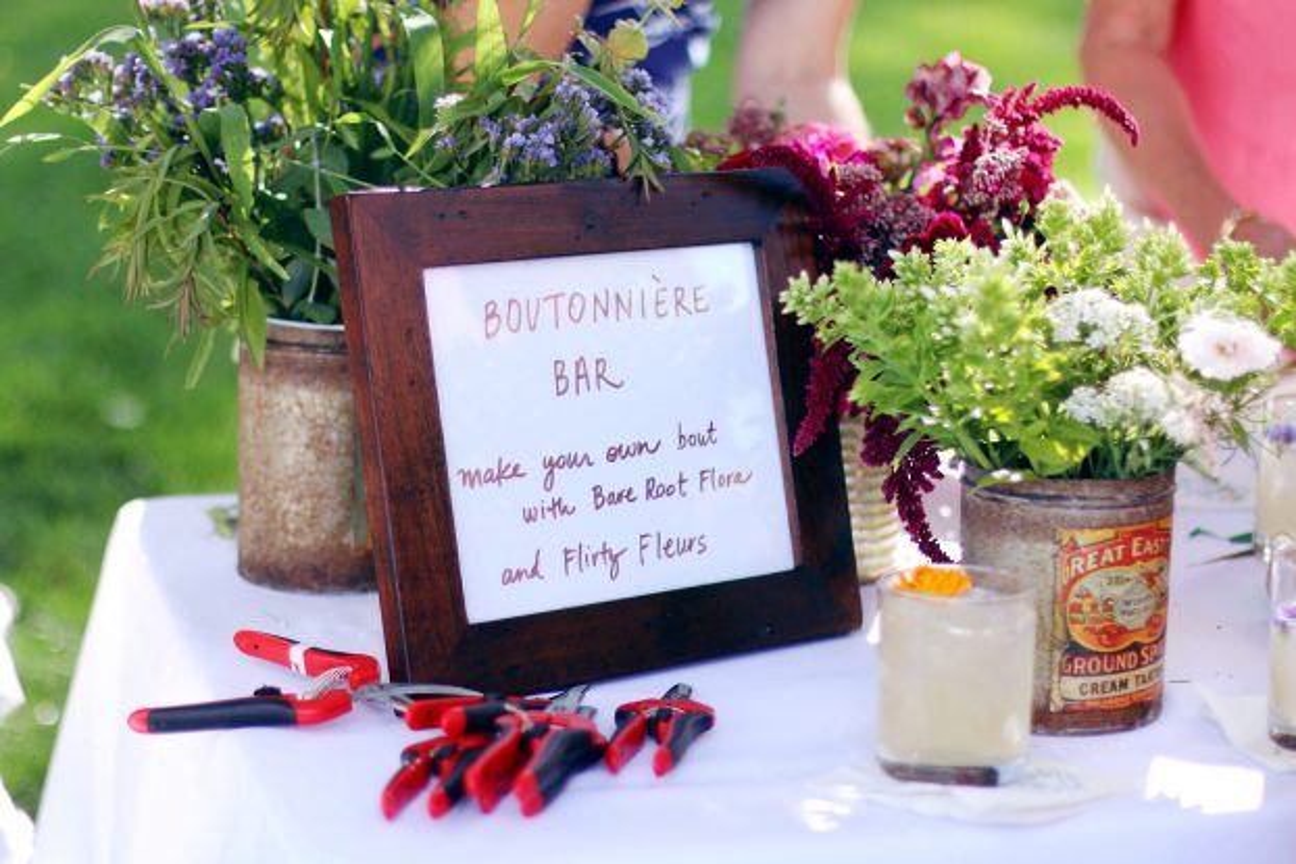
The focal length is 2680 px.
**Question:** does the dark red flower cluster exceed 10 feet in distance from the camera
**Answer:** No.

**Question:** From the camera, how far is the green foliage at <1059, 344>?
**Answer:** 4.2 feet.

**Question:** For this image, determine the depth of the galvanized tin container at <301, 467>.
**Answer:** 4.9 feet.

